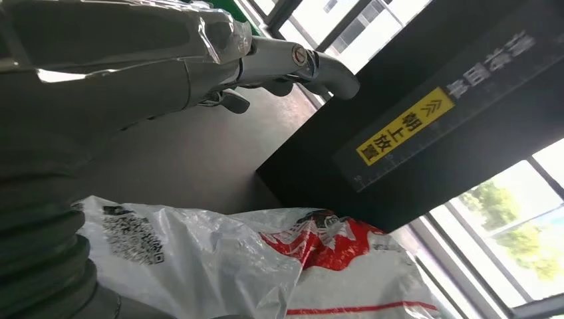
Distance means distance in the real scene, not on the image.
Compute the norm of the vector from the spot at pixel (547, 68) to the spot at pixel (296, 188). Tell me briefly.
Around 245 mm.
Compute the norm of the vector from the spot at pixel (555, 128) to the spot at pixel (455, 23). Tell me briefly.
Around 110 mm.
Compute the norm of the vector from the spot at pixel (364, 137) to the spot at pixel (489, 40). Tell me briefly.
Around 125 mm.
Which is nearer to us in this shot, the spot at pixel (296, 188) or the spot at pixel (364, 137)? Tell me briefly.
Closer: the spot at pixel (364, 137)
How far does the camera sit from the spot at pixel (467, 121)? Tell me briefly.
Estimated at 241 mm.
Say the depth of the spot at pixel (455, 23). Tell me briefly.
Roughly 230 mm.
